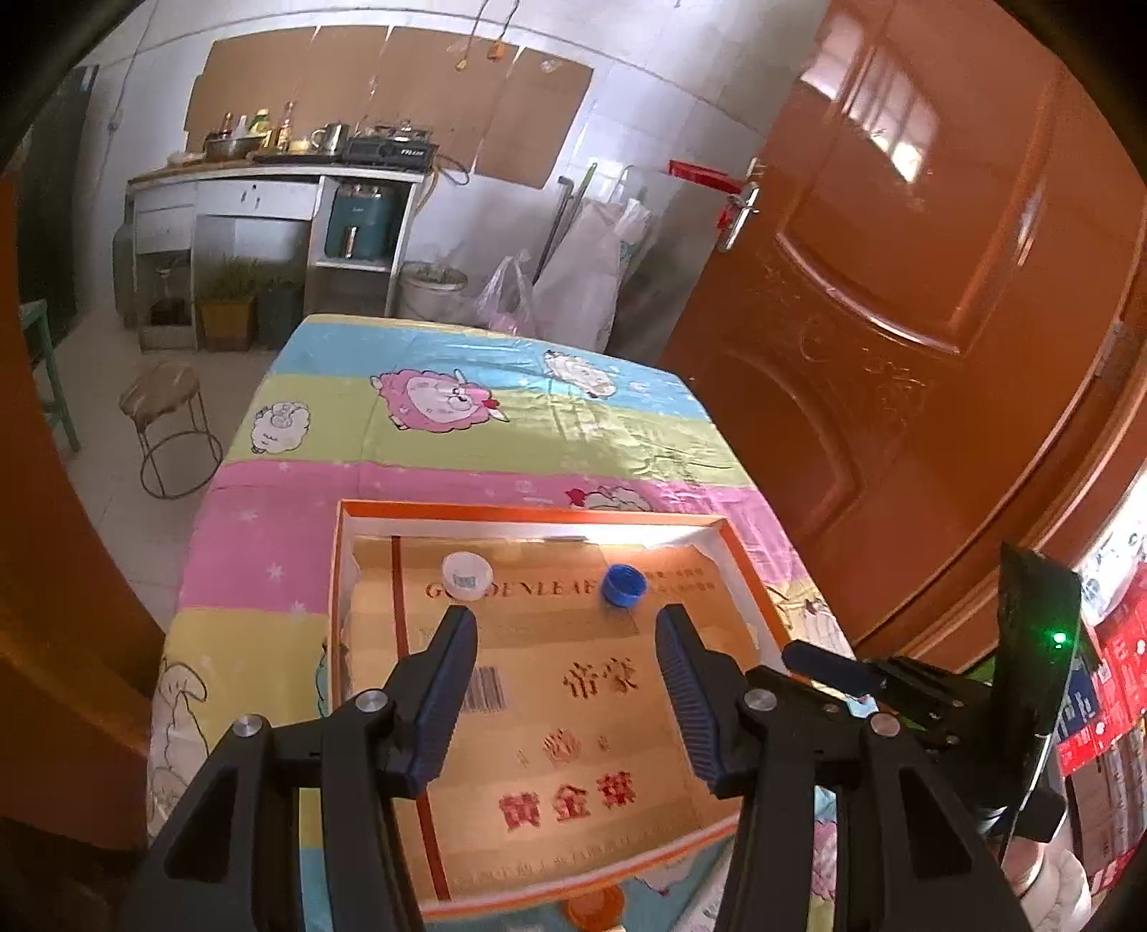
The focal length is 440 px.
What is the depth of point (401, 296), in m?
1.498
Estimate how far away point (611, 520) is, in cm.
32.2
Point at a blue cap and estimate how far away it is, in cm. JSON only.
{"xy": [623, 583], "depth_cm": 29.4}
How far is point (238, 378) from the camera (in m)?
1.206
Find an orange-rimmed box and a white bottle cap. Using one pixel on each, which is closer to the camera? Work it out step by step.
Orange-rimmed box: pixel (567, 788), depth ~ 19.5 cm
White bottle cap: pixel (467, 574), depth ~ 26.0 cm
Depths: 19.5 < 26.0
Closer to the camera: orange-rimmed box
